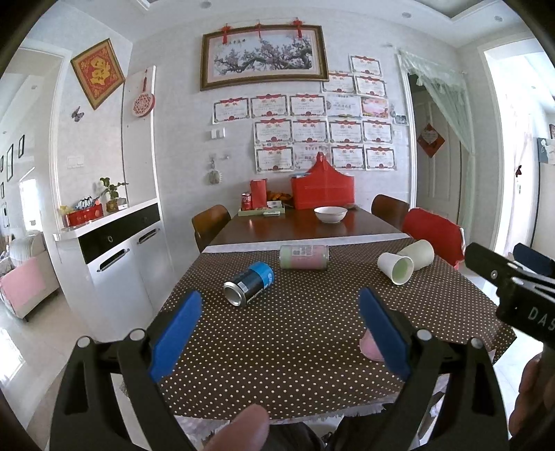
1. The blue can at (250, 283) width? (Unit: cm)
6.0 cm
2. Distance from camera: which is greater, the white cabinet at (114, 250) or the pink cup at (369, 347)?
the white cabinet
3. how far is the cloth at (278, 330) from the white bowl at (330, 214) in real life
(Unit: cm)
74.1 cm
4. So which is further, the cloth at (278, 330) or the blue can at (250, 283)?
the blue can
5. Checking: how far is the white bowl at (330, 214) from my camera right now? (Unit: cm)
102.1 cm
